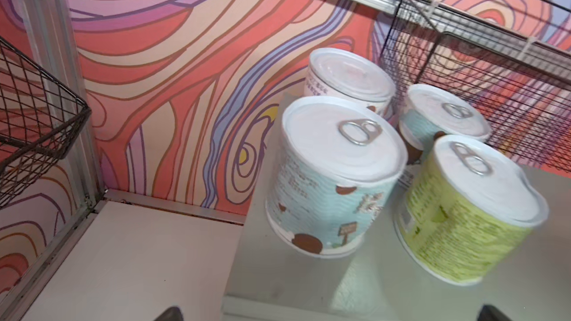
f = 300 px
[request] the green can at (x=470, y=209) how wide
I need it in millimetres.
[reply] about 95 millimetres
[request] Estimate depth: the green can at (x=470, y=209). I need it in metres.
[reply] about 0.17 metres
